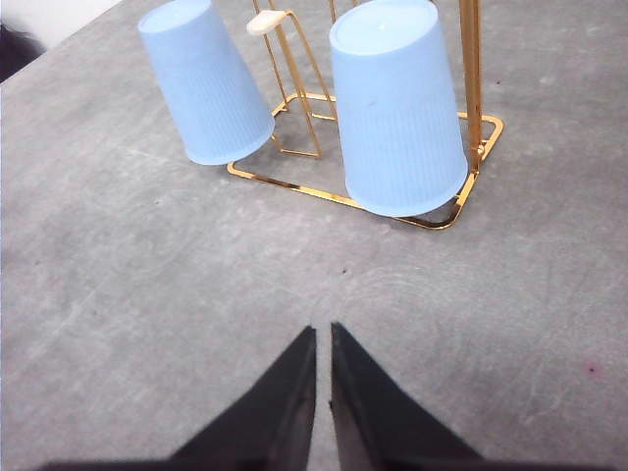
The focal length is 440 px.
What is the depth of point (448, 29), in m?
0.496
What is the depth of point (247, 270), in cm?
34.5
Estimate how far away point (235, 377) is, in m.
0.288
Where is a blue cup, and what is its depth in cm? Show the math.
Position in the image: (219, 110)
Edges: (164, 96), (245, 64)
Size in the image = √((245 - 164)² + (96 - 64)²) = 87 px
Real size ≈ 6.8 cm
Distance from the camera = focal length × real size / size in the image = 440 × 6.8 / 87 = 34.4 cm
